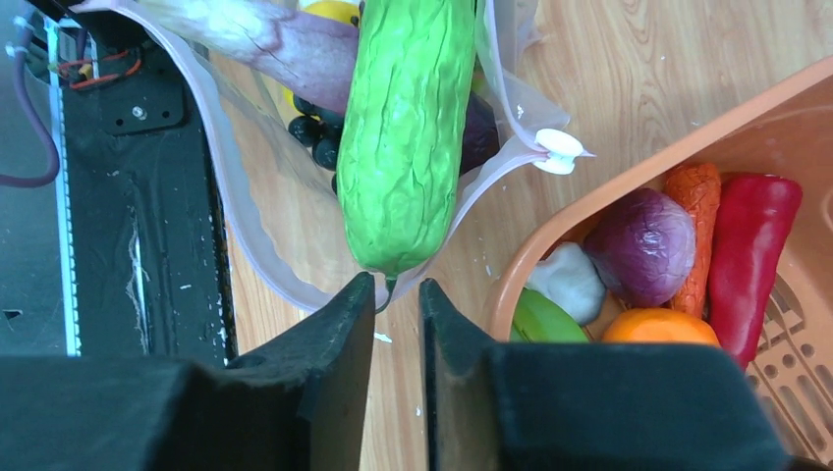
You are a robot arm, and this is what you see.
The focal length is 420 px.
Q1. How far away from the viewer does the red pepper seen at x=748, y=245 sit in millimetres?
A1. The camera is 279 millimeters from the red pepper seen at x=748, y=245.

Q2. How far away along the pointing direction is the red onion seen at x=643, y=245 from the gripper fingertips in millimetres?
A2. About 74 millimeters, forward only.

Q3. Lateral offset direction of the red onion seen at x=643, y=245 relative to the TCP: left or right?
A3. Right, I think.

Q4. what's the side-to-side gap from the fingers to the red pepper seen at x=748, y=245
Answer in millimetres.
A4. Maybe 230 millimeters to the right.

